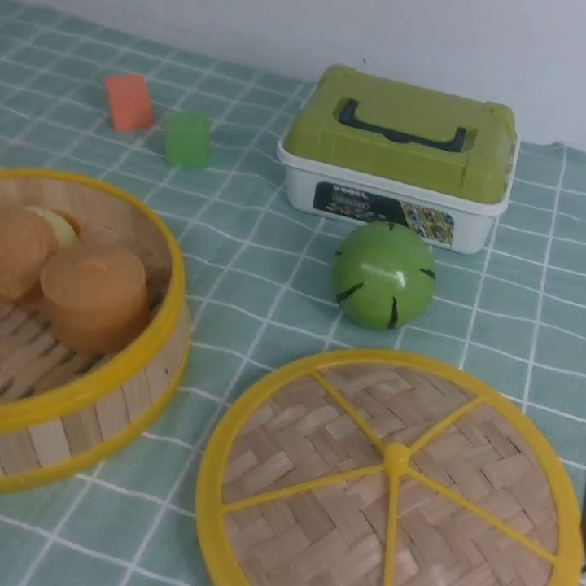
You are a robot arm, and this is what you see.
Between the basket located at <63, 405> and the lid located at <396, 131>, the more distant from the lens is the lid.
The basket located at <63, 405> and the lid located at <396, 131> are 343 millimetres apart.
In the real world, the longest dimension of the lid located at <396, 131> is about 180 millimetres.
